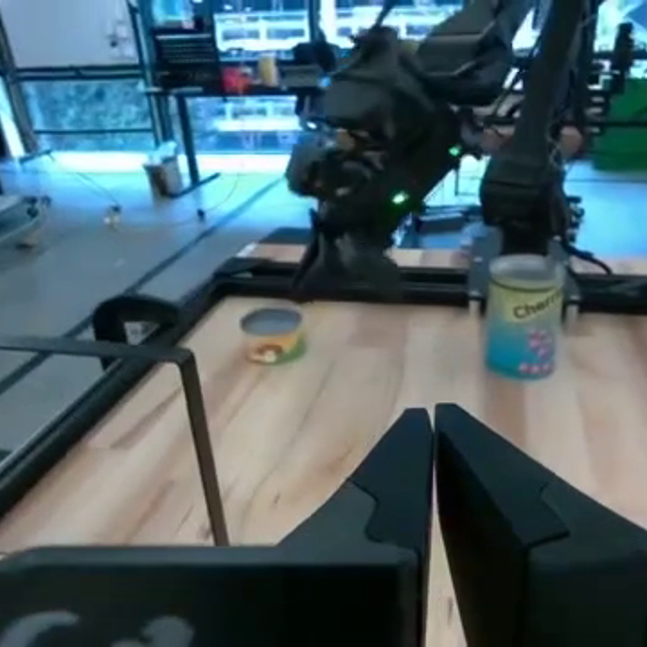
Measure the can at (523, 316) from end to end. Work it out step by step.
Real size ≈ 11.1 cm
Endpoints: (523, 256), (523, 378)
Size in the image = 378 - 256 = 122 px
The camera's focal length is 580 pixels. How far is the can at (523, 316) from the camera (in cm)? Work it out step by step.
Depth = focal length × real size / size in the image = 580 × 11.1 / 122 = 52.8 cm
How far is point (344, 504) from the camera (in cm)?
6.7
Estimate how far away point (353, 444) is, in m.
0.460
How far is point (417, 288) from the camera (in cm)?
68.9
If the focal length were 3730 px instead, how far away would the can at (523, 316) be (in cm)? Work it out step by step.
Depth = focal length × real size / size in the image = 3730 × 11.1 / 122 = 339.4 cm
